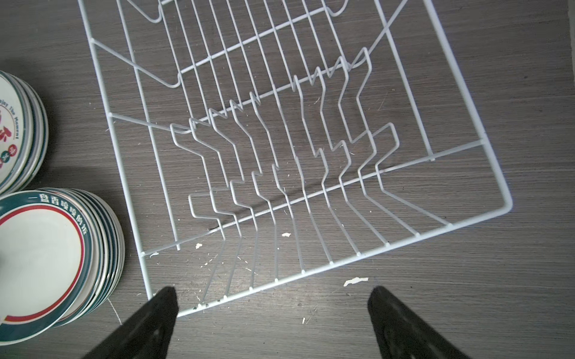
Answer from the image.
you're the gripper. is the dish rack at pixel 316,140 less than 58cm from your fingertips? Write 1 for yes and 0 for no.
1
